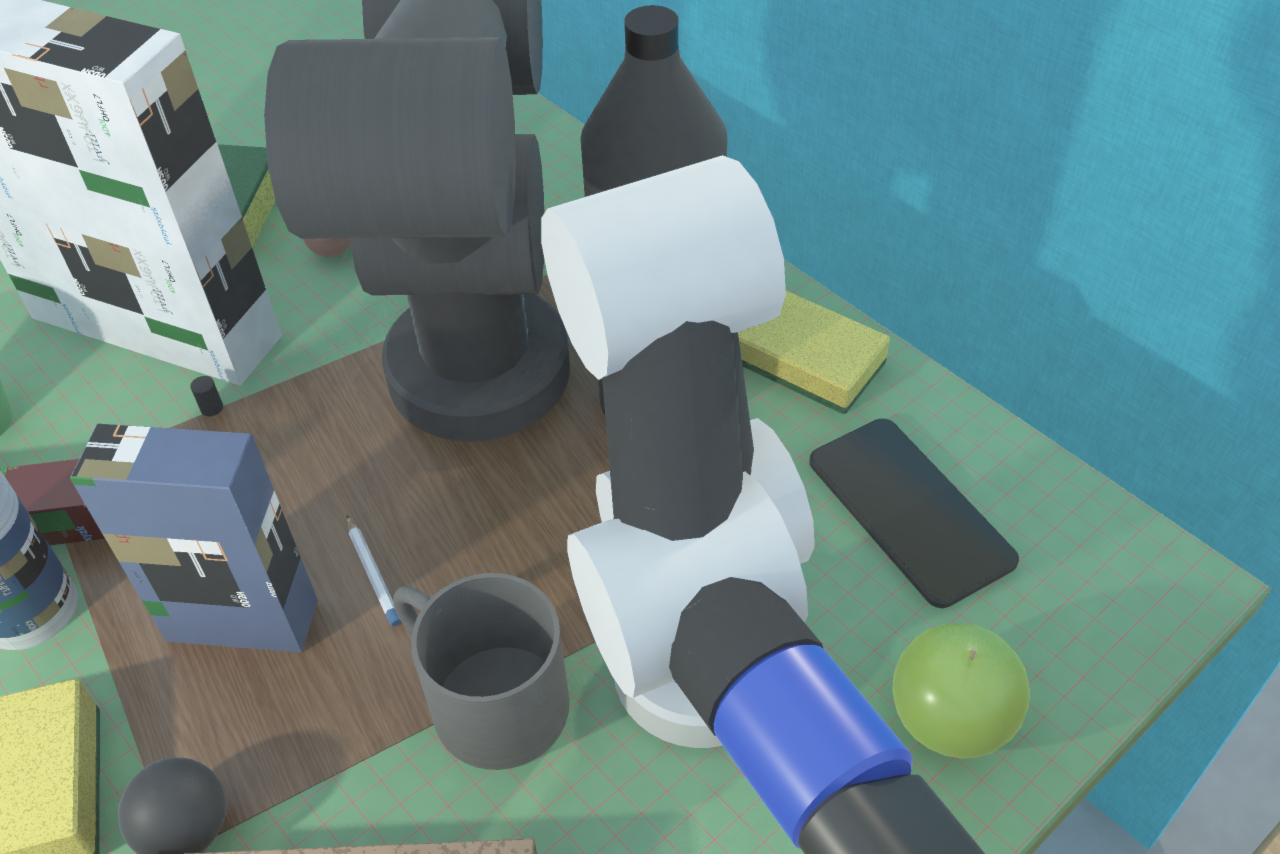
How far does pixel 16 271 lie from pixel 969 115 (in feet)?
2.52

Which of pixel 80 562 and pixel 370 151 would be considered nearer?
pixel 370 151

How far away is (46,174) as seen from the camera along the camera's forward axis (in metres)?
0.86

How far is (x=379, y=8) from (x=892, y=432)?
1.503 ft

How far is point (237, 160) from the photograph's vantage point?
1.08 m

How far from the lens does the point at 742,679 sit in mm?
544

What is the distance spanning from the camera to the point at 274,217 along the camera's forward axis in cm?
109.0

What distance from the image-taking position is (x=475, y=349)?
88.8 cm

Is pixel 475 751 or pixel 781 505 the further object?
pixel 475 751

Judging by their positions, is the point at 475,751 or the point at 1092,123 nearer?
the point at 475,751

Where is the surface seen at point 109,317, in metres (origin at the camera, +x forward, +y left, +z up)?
(0.968, 0.399, 0.082)

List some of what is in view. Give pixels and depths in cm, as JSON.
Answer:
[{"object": "box", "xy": [122, 194], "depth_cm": 84.4}]

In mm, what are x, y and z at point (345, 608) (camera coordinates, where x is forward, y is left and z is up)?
(834, 191, -118)

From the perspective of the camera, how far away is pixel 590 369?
1.992 ft

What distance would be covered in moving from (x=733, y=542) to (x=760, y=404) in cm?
36.9

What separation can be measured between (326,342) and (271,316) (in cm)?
4.5

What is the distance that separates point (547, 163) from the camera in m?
1.13

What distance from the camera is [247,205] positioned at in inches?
41.20
